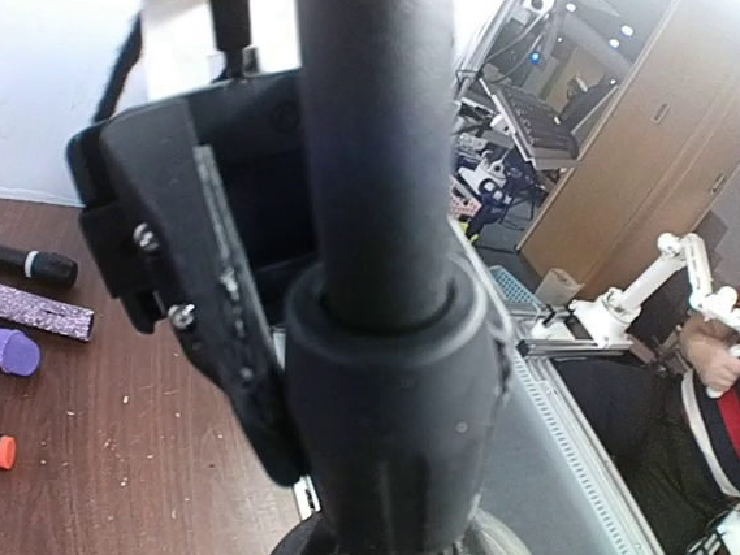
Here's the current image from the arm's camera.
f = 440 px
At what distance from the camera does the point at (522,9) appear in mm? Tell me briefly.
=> Around 638 mm.
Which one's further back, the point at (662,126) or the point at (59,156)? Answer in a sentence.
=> The point at (662,126) is deeper.
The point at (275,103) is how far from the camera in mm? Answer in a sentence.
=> The point at (275,103) sits about 99 mm away.
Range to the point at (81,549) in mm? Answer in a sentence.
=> It's 294 mm away.
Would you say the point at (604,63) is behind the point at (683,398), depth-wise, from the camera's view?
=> yep
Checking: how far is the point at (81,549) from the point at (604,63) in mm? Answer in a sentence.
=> I get 3924 mm.
